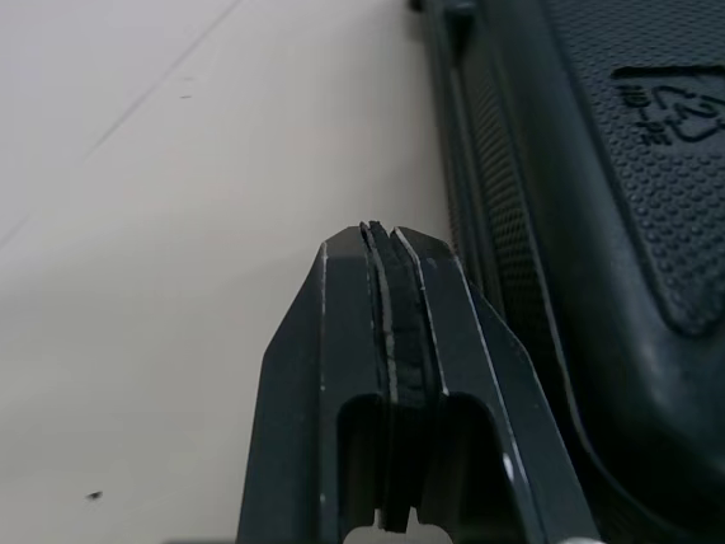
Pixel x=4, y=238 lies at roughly 6.2 inches from the camera.
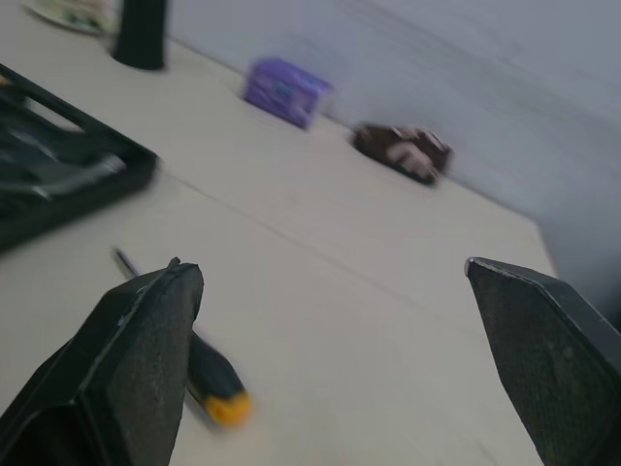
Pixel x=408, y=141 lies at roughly 23.0 inches from the camera.
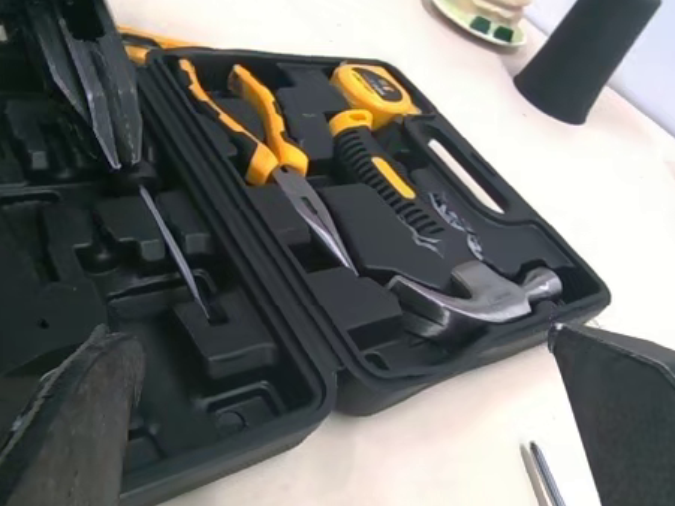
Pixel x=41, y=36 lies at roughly 9.2 inches from the camera.
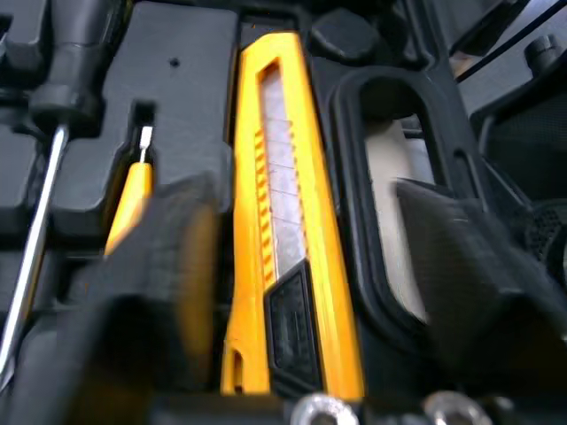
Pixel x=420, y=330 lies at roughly 3.4 inches from the camera.
